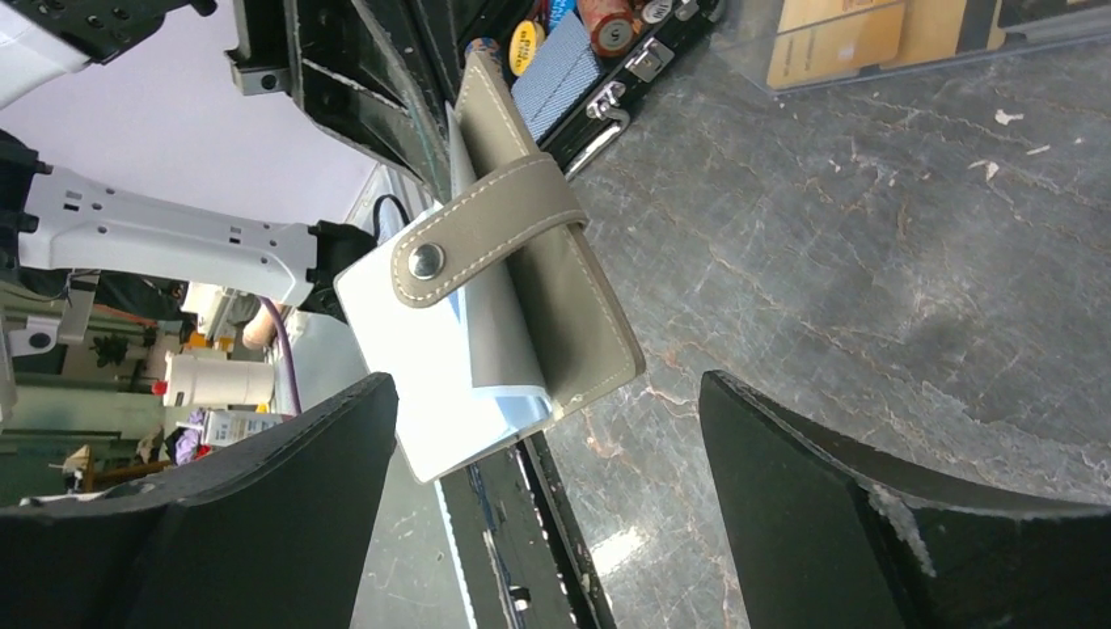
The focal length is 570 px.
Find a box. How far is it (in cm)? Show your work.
Pixel: (799, 45)
Edges: (714, 47), (1043, 47)
Apparent size = 1043 - 714 = 329 px
True size: about 18.8 cm
Distance = focal length * true size / apparent size = 570 * 18.8 / 329 = 32.6 cm
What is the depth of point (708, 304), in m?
0.37
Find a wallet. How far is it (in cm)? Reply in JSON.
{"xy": [515, 222], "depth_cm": 13.7}
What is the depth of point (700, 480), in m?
0.35
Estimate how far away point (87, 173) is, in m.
0.69
